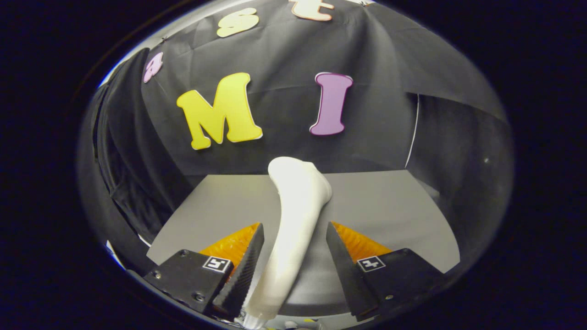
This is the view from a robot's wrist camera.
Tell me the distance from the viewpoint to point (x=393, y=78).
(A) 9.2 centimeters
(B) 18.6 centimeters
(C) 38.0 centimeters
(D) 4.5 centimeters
C
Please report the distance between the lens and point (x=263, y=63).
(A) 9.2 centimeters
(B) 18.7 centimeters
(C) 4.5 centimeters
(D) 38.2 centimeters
D
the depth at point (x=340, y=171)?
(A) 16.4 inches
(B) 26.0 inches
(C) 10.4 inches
B
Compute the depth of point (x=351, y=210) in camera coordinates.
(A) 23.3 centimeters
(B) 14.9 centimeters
A
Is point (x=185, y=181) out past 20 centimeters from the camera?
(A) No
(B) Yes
B
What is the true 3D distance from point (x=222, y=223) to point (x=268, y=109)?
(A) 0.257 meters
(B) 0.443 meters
B
